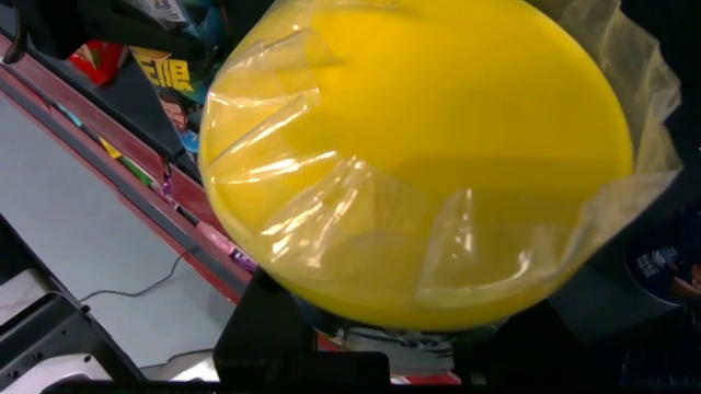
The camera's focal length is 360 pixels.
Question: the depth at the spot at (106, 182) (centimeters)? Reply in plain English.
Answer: Around 141.4 centimeters.

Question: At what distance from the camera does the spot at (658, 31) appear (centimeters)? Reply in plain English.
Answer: The camera is 29.3 centimeters from the spot at (658, 31).

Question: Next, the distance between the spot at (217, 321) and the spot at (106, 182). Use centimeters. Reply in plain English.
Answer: About 74.4 centimeters apart.

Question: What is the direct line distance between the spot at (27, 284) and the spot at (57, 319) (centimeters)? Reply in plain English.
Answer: My estimate is 6.0 centimeters.

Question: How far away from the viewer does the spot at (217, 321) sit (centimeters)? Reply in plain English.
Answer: Roughly 116.1 centimeters from the viewpoint.

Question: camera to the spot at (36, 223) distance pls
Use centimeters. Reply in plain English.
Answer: It's about 134.8 centimeters away.

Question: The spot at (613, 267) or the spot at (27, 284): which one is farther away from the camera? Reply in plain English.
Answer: Probably the spot at (27, 284).

